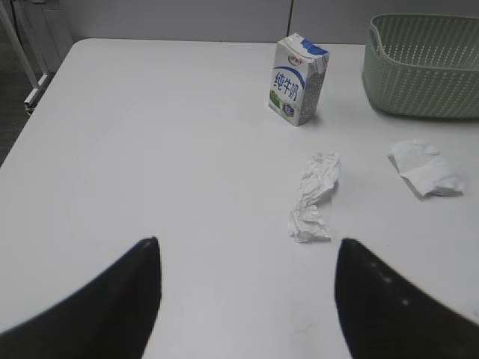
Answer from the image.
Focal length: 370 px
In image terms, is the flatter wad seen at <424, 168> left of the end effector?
No

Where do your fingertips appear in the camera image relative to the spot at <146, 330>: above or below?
Above

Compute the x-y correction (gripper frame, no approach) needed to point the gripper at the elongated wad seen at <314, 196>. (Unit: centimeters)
Right 8.0 centimeters; down 10.5 centimeters

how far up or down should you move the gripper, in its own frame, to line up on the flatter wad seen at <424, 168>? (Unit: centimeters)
Down 9.0 centimeters

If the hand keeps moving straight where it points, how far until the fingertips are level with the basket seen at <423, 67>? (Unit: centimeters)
About 38.5 centimeters

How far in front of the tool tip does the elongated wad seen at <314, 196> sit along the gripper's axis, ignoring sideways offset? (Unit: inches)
About 11.1 inches

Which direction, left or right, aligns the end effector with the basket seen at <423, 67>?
Right

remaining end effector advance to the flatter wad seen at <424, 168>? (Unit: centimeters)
About 33.4 centimeters

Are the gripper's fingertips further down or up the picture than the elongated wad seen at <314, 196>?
Down

